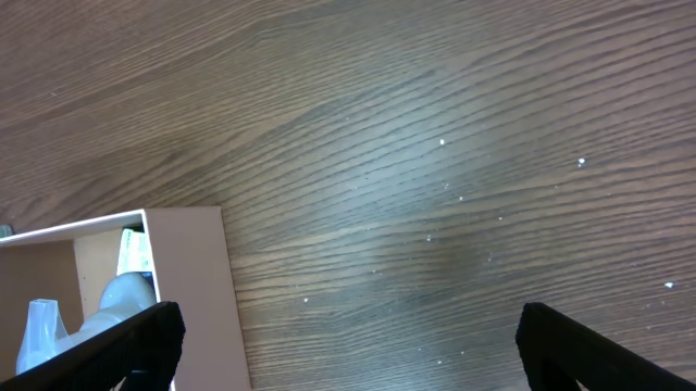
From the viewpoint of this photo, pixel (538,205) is 297 mm away.
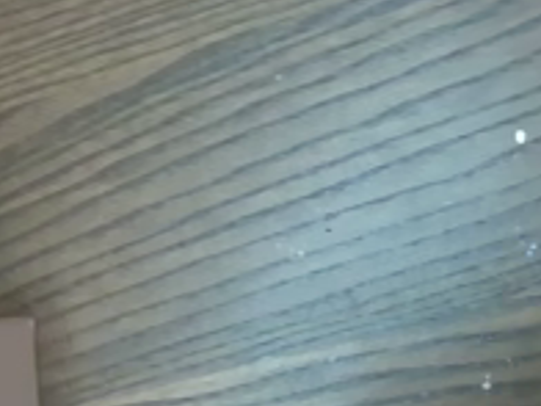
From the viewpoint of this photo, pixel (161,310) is 335 mm away.
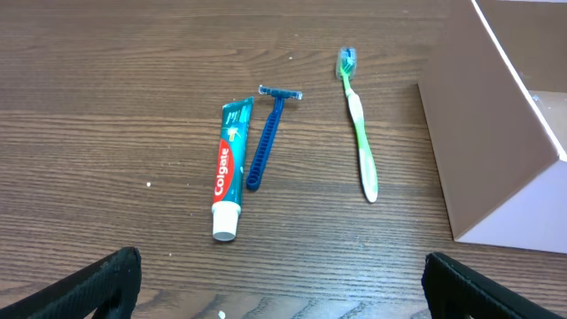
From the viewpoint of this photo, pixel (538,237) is 187 mm away.
